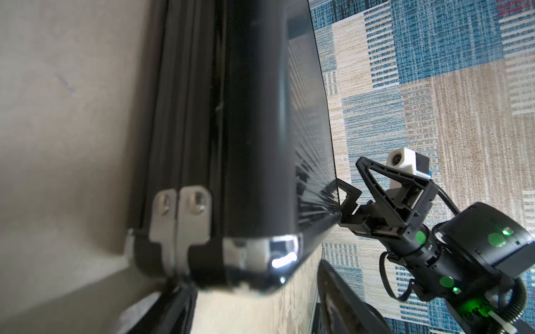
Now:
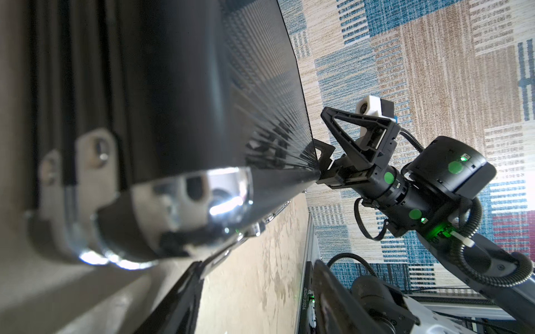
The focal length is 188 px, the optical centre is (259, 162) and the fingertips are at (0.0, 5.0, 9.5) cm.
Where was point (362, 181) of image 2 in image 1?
[392, 236]
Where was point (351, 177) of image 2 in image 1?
[379, 229]
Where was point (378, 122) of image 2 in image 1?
[415, 181]
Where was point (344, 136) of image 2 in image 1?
[378, 189]
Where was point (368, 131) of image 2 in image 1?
[403, 188]
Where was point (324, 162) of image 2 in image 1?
[348, 206]
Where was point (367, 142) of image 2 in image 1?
[402, 199]
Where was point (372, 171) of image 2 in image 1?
[404, 230]
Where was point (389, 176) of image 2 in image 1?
[421, 236]
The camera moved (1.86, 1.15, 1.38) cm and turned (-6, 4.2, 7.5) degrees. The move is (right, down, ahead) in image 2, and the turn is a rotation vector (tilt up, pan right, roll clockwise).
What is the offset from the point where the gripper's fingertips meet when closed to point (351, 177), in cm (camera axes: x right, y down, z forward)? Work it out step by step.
Same point in image 1: (379, 229)
Lens distortion: small, but non-square pixels can throw off triangulation
Depth ≈ 26.5 cm
Right of the camera = (x - centre x) * depth / focal length = (351 - 259) * 26.5 / 188 = 13.0 cm
Down from the camera = (y - centre y) * depth / focal length = (177 - 162) * 26.5 / 188 = 2.1 cm
Offset = (right, down, depth) - fingertips = (13.0, 2.1, 26.5) - (0.0, 5.0, 9.5) = (13.0, -2.9, 17.0) cm
Between the fingers? no
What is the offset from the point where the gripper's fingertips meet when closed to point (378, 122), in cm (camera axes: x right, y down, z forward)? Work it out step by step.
Same point in image 1: (415, 181)
Lens distortion: small, but non-square pixels can throw off triangulation
Depth ≈ 22.6 cm
Right of the camera ≈ 14.4 cm
Down from the camera ≈ -4.5 cm
Offset = (right, down, depth) - fingertips = (14.4, -4.5, 22.6) - (0.0, 5.0, 9.5) = (14.4, -9.5, 13.1) cm
Between the fingers? no
